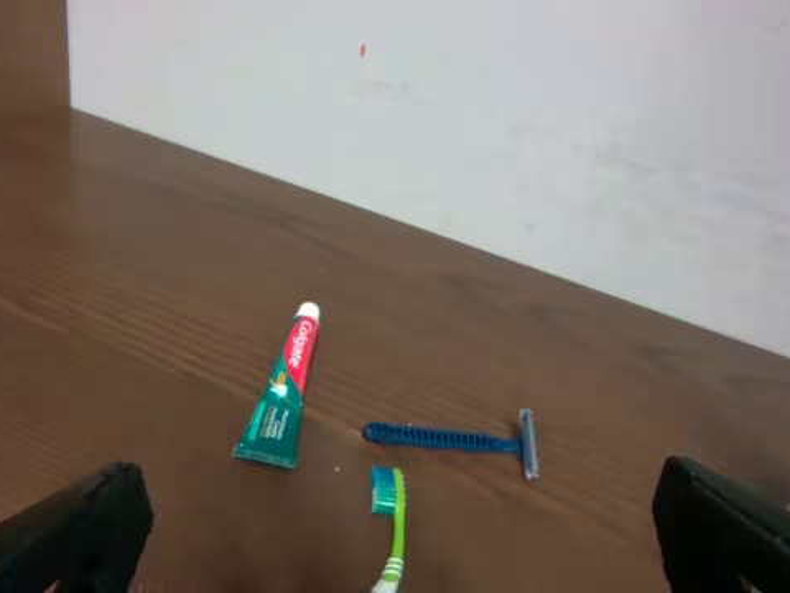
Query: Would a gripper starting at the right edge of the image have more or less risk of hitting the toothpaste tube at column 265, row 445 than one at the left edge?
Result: less
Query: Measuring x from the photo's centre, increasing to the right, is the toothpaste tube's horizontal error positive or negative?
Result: negative
